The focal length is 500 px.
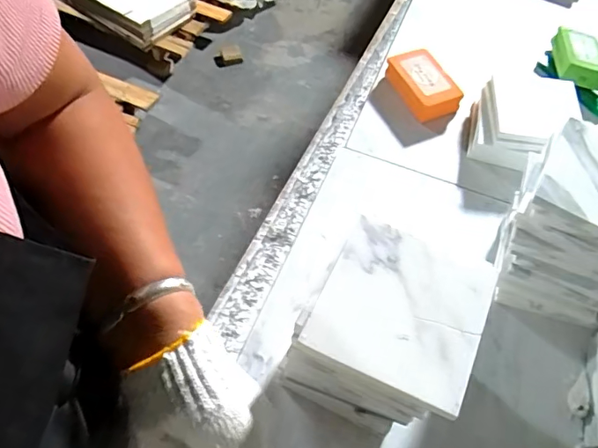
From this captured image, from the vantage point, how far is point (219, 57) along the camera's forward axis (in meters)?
1.564

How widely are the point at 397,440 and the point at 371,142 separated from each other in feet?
1.033

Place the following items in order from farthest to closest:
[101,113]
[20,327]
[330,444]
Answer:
1. [330,444]
2. [101,113]
3. [20,327]

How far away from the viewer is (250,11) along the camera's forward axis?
157.8cm

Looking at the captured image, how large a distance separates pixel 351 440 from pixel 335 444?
0.047ft

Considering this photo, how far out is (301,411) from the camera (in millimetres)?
431

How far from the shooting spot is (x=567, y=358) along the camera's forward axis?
44.4 cm

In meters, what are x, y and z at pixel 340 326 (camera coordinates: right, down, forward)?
(0.026, 0.061, 0.304)

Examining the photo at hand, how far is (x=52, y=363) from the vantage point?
229 millimetres

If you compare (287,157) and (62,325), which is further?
(287,157)

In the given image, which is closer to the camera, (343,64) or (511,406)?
(511,406)

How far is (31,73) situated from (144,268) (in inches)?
5.01

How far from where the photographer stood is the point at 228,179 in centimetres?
142.1

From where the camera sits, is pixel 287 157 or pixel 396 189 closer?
pixel 396 189

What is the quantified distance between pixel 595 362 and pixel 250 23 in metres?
1.453

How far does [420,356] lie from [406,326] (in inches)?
0.77

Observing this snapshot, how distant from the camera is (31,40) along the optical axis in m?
0.262

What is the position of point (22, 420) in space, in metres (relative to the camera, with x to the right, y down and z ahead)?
(-0.108, 0.077, 0.215)

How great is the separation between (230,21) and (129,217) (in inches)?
53.11

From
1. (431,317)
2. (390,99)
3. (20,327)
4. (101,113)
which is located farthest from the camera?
(390,99)

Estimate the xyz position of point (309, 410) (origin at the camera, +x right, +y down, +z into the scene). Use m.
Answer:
(0.010, 0.157, 0.433)

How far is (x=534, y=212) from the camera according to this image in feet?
1.248

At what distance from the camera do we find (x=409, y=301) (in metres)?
0.311
